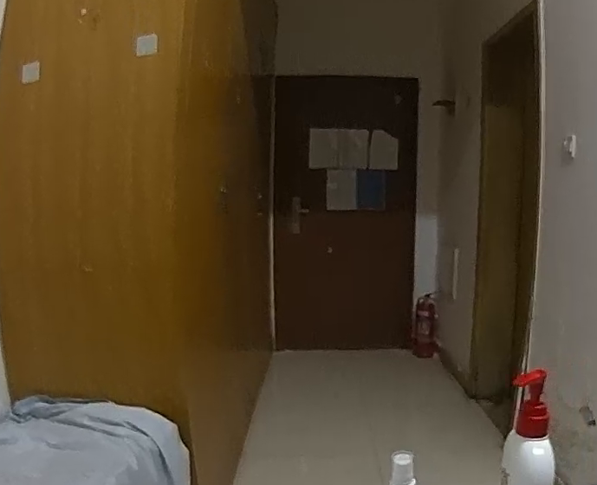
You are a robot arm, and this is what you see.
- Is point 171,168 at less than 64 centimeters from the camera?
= No
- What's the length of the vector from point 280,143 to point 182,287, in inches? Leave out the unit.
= 102.4
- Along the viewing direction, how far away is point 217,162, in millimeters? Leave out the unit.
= 1929
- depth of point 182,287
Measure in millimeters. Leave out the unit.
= 1469
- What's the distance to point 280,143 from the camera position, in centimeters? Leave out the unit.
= 392.0
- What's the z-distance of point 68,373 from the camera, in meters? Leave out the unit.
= 1.424
